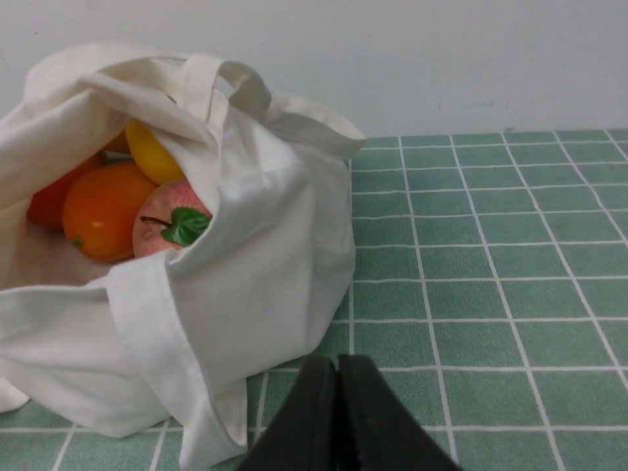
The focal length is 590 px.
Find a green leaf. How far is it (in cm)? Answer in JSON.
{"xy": [190, 221], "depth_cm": 34.2}
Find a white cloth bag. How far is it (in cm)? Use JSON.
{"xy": [131, 341], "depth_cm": 22.3}
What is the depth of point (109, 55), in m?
0.332
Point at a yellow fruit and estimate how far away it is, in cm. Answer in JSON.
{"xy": [155, 161], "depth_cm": 37.3}
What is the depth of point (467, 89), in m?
0.550
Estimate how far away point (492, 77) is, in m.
0.541
